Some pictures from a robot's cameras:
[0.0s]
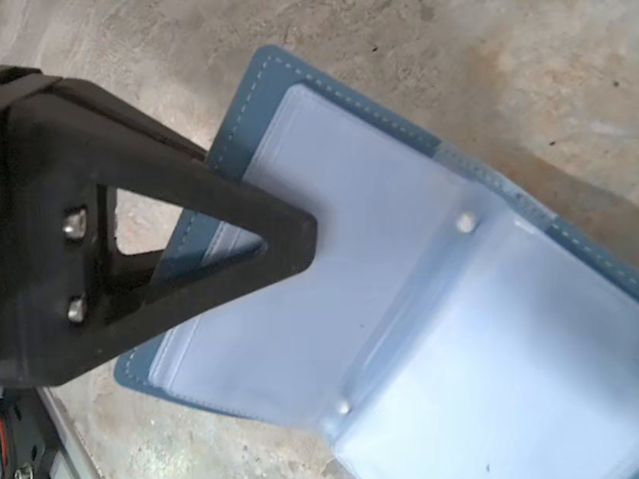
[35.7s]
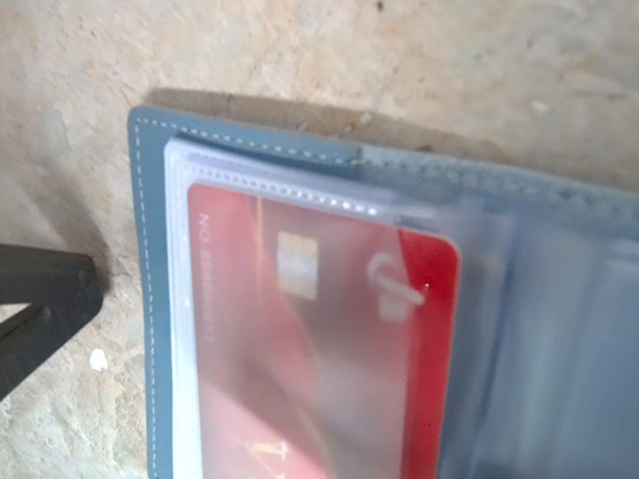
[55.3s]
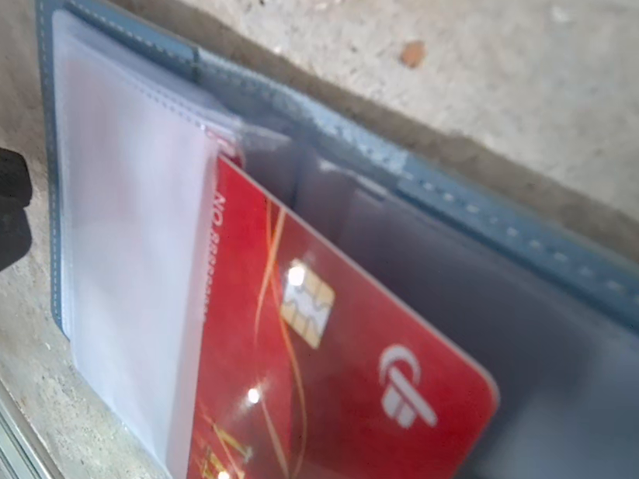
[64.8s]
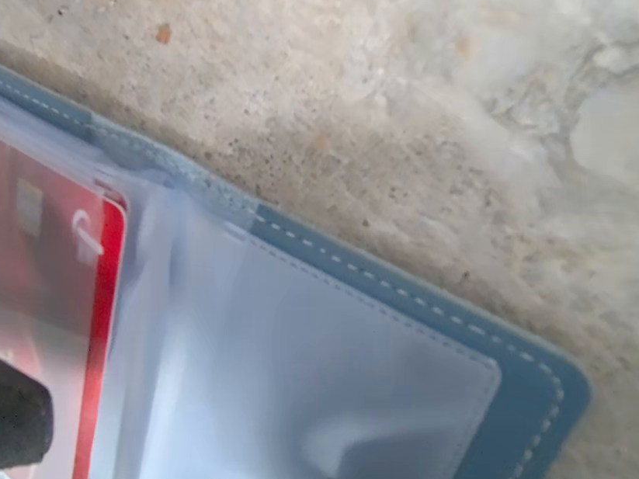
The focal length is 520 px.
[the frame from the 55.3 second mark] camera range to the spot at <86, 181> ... 12cm
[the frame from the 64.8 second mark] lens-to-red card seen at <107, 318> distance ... 12cm
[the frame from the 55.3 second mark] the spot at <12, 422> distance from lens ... 23cm
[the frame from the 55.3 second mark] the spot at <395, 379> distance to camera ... 7cm
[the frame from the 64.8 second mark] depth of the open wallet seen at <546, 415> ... 9cm
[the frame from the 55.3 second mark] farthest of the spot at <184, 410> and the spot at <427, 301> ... the spot at <184, 410>
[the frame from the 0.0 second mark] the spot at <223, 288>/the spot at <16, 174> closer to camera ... the spot at <16, 174>
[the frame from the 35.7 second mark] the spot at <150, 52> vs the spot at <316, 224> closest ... the spot at <316, 224>
